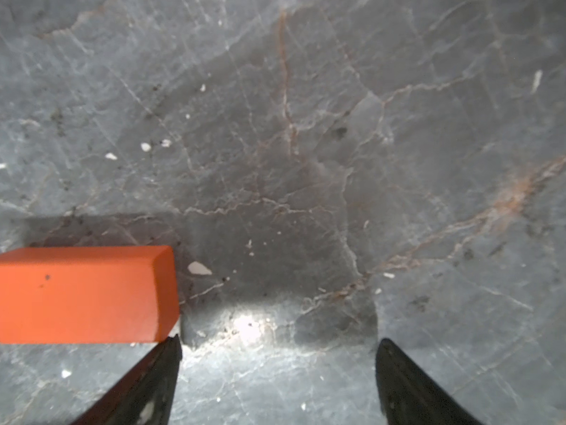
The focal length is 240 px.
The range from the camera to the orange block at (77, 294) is 0.079 m.
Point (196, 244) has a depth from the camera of 0.092 m.
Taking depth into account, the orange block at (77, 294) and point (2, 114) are 0.066 m apart.
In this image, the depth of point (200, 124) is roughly 0.083 m.
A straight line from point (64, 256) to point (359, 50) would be 0.121 m long.
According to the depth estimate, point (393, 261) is 0.094 m from the camera.
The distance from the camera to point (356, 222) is 0.091 m.
